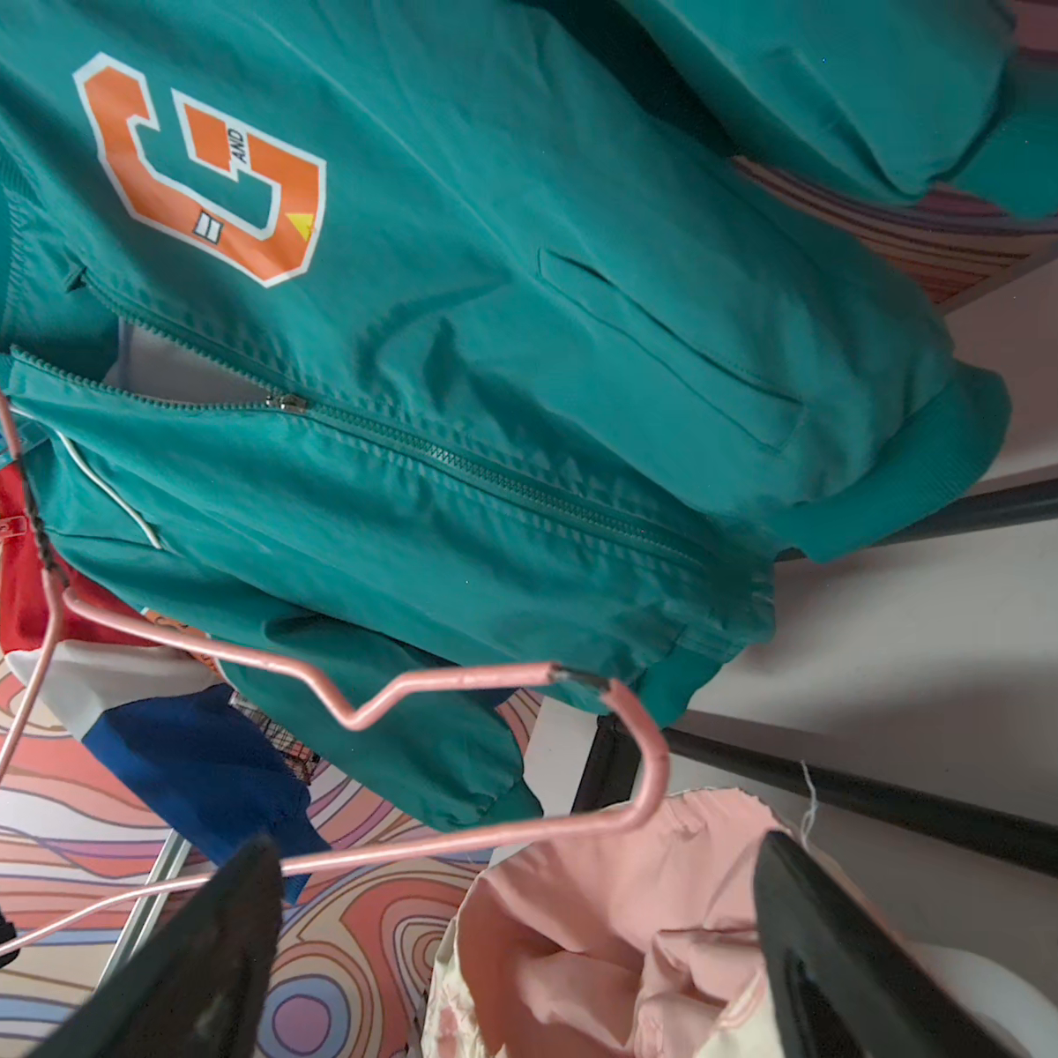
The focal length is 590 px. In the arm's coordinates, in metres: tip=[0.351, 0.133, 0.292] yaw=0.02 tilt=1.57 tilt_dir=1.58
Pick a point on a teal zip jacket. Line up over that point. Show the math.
Teal zip jacket: pixel (605, 380)
Spot straight below the gripper: right of the picture
Gap right in the picture ≈ 0.040 m, after correcting for the viewing angle (in raw pixels, the point is left of the landing spot)
Gap up in the picture ≈ 0.208 m
Picture right, in the arm's axes = (cos(yaw), sin(yaw)) = (cos(0.02), sin(0.02)) = (1.000, 0.020)
Picture up, in the arm's axes = (-sin(yaw), cos(yaw)) = (-0.020, 1.000)
Move = gap right * picture right + gap up * picture up = 0.040 * (1.000, 0.020) + 0.208 * (-0.020, 1.000) = (0.036, 0.209) m
Goal = tip + move = (0.351, 0.133) + (0.036, 0.209) = (0.387, 0.342) m
Length of the move = sqrt(0.036^2 + 0.209^2) = 0.212 m
Lined up before moving (within 0.02 m)? 0.212 >= 0.02, so no
